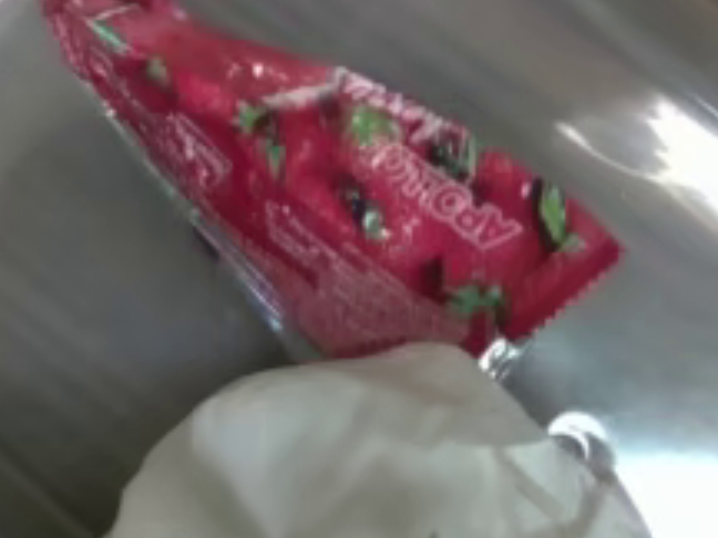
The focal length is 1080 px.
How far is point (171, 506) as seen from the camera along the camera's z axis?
196 mm

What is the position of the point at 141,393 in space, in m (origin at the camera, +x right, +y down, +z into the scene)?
(-0.050, 0.029, 0.245)

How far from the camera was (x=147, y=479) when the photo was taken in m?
0.200

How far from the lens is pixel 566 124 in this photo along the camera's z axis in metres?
0.247

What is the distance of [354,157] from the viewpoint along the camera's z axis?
221 mm

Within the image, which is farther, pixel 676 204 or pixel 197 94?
pixel 676 204

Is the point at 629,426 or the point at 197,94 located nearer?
the point at 197,94

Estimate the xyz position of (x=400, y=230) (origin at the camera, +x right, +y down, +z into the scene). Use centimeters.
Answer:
(0.8, -0.7, 21.9)

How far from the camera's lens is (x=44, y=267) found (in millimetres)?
249

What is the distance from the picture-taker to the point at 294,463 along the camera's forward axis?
0.189 m

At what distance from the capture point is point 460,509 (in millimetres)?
190

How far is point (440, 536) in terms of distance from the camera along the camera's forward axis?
0.627 ft

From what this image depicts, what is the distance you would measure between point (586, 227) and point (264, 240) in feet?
0.211

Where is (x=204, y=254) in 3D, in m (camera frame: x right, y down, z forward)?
(-0.036, -0.003, 0.248)

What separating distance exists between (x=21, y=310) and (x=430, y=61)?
110 mm

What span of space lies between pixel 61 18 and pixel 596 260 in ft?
0.389

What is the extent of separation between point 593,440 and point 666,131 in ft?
0.232

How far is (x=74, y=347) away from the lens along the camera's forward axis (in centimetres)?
24.6

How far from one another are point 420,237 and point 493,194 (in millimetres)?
17
